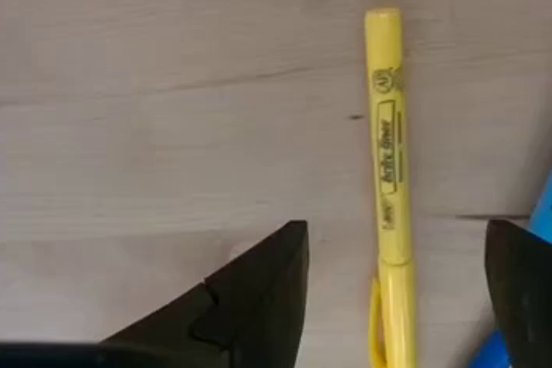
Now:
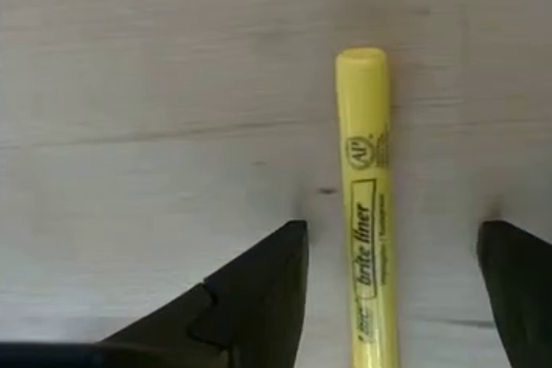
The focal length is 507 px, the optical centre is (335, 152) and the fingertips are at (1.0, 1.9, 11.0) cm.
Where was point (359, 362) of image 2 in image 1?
[383, 246]
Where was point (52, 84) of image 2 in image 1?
[154, 45]
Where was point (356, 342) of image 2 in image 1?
[380, 230]
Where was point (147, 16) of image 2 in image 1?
out of view
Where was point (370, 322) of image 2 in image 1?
[392, 212]
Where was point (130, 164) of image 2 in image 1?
[213, 104]
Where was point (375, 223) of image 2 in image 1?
[394, 134]
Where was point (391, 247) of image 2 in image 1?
[406, 154]
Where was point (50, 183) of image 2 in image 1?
[150, 122]
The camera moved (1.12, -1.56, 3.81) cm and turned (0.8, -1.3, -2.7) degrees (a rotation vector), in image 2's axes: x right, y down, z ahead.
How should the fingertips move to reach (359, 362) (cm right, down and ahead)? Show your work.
Match in image 1: (383, 246)
Lens distortion: small
Without the rotation = (383, 246) rotated by (-0.8, 1.3, 2.7) degrees = (390, 256)
Shift in y = 256 - 362 = -106 px
Pixels from centre = 256 - 152 = 104 px
Depth = (focal length * move down - pixels from centre * move ahead) / shift = (507 * (-1.56) - 104 * 3.81) / (-106) = (-790.92 - 396.24) / (-106) = -1187.16 / (-106) = 11.2 cm
Right of the camera = (x - centre x) * depth / focal length = (359 - 335) * 11.2 / 507 = 0.5 cm
Down from the camera = (y - centre y) * depth / focal length = (362 - 152) * 11.2 / 507 = 4.6 cm
From the fingertips = (right, down, depth) - fingertips = (0.5, 4.6, 11.2) - (1.0, 1.9, 11.0) = (-0.5, 2.7, 0.2) cm
Would closing now pinch that exact spot? no
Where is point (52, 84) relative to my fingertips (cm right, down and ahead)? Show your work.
Match in image 1: (154, 45)
Lens distortion: small
Without the rotation = (154, 45) rotated by (-0.8, 1.3, 2.7) degrees = (172, 45)
Shift in x = 172 - 52 = 120 px
Pixels from centre = 172 - 335 = -163 px
Depth = (focal length * move right - pixels from centre * move ahead) / shift = (507 * 1.12 - (-163) * 3.81) / 120 = (567.84 - (-621.03)) / 120 = 1188.87 / 120 = 9.9 cm
Right of the camera = (x - centre x) * depth / focal length = (52 - 335) * 9.9 / 507 = -5.5 cm
Down from the camera = (y - centre y) * depth / focal length = (84 - 152) * 9.9 / 507 = -1.3 cm
From the fingertips = (right, down, depth) - fingertips = (-5.5, -1.3, 9.9) - (1.0, 1.9, 11.0) = (-6.5, -3.2, -1.1) cm
Would closing now pinch that exact spot? no
